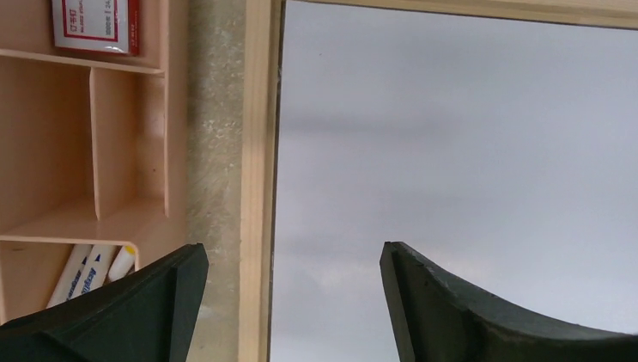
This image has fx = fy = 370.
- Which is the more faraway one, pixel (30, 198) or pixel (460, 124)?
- pixel (460, 124)
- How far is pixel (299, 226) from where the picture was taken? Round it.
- 10 inches
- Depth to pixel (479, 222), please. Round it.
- 11 inches
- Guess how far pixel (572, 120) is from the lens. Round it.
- 10 inches
